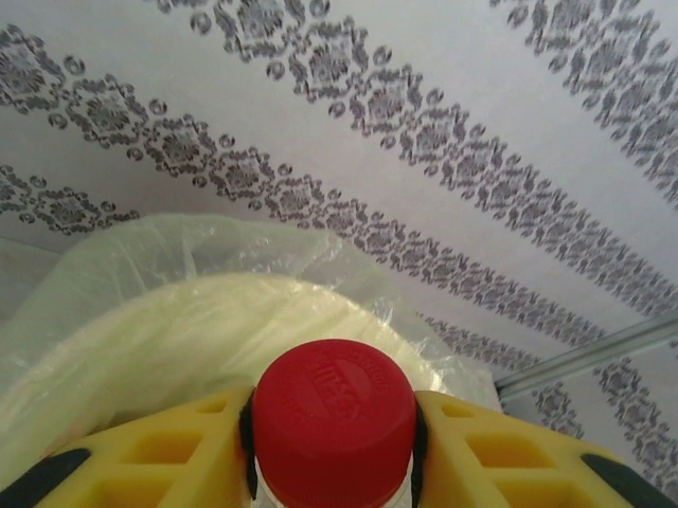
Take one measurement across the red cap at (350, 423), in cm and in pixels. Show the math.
True size ≈ 3.0 cm
Edge pixels: (253, 423), (414, 423)
Apparent size = 414 - 253 = 161 px
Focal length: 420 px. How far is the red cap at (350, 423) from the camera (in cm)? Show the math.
Distance = focal length × true size / apparent size = 420 × 3.0 / 161 = 7.8 cm
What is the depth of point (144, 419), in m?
0.07
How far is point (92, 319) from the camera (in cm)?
14.5
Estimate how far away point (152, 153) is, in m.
0.36
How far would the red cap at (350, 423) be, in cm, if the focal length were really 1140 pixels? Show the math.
Distance = focal length × true size / apparent size = 1140 × 3.0 / 161 = 21.2 cm
